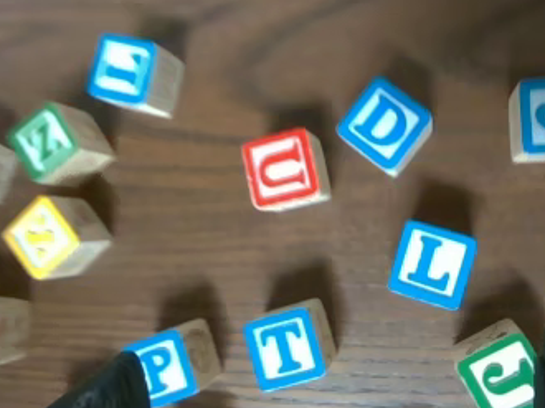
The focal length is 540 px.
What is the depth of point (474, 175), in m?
0.25
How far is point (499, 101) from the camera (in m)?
0.25
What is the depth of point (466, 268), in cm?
21.6
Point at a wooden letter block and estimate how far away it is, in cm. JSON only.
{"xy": [58, 238], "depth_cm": 25.2}
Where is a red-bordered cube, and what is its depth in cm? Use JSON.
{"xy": [286, 169], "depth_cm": 23.3}
